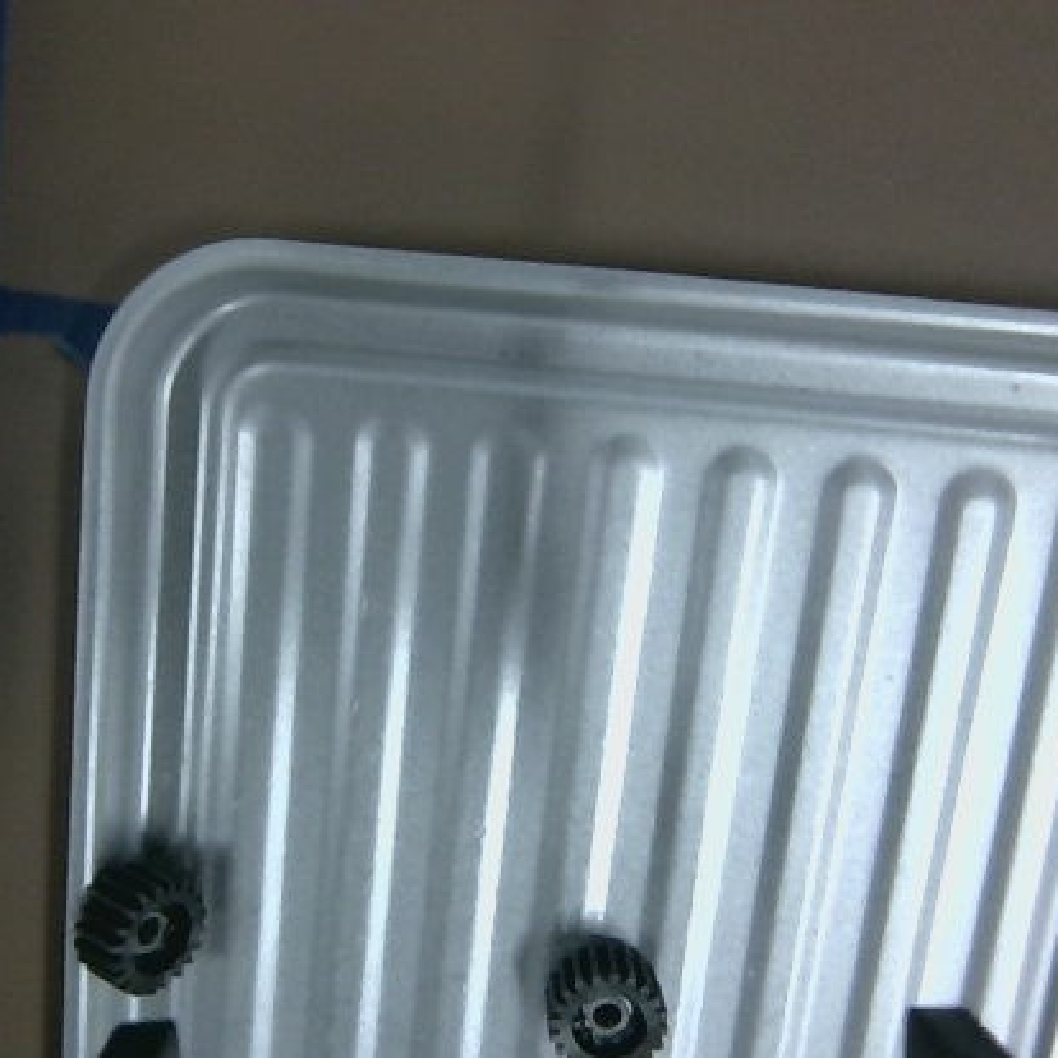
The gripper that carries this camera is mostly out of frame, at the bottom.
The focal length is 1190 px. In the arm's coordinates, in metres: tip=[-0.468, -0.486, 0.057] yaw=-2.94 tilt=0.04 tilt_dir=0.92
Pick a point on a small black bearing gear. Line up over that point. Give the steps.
Small black bearing gear: pixel (604, 997)
Going straight down, the gripper lands at: (522, 874)
Gap right in the picture ≈ 0.014 m
Gap up in the picture ≈ -0.021 m
Picture right, in the arm's axes = (cos(yaw), sin(yaw)) = (cos(-2.94), sin(-2.94)) = (-0.980, -0.200)
Picture up, in the arm's axes = (-sin(yaw), cos(yaw)) = (0.200, -0.980)
Move = gap right · picture right + gap up · picture up = 0.014 · (-0.980, -0.200) + (-0.021) · (0.200, -0.980) = (-0.018, 0.018) m
Goal = tip + move = (-0.468, -0.486) + (-0.018, 0.018) = (-0.486, -0.468) m
Length of the move = √((-0.018)² + 0.018²) = 0.025 m
Lined up to begin with (within 0.02 m)? 0.025 ≥ 0.02, so no
